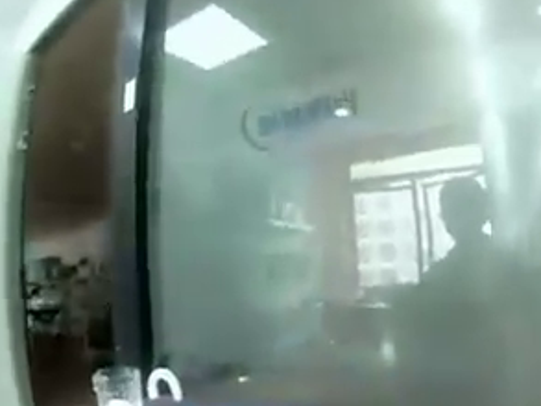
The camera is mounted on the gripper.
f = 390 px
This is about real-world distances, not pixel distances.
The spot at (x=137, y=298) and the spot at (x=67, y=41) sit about 123.7 cm from each other.
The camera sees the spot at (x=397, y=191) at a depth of 56.8 cm.
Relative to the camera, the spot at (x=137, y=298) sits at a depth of 83.9 cm.
